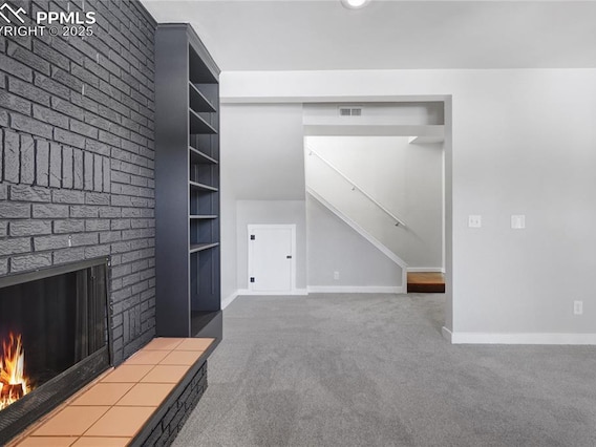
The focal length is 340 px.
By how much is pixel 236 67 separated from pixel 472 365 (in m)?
3.22

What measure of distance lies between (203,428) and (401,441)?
1.06 meters

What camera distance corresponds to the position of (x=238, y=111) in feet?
12.5

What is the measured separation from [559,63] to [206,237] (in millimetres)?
3509

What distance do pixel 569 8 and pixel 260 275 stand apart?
4.39 metres

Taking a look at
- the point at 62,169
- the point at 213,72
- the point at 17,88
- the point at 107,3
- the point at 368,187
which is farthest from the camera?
the point at 368,187

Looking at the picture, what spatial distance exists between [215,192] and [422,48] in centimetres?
207

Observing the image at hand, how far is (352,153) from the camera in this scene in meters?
6.46

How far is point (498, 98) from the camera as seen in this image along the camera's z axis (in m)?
3.17

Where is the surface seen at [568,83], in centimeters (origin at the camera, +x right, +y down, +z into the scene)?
(249, -129, 314)

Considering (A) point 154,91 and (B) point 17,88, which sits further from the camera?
(A) point 154,91

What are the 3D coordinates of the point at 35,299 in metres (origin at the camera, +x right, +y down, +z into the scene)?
(-1.01, 0.29, 1.32)

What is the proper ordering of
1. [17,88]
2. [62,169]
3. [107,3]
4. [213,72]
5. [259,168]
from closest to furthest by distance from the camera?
[17,88] → [62,169] → [107,3] → [213,72] → [259,168]

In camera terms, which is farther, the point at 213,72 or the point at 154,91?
the point at 213,72

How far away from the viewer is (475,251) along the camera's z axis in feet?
10.4

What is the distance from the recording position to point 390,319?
3.91m

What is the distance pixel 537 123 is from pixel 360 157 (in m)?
3.47

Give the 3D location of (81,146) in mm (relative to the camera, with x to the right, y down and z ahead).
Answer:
(-990, -353, 1567)

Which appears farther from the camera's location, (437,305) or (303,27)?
(437,305)

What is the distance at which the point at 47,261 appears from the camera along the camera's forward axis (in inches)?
53.6

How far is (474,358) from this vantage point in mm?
2831

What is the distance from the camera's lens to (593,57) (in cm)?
289

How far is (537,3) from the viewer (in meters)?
2.14
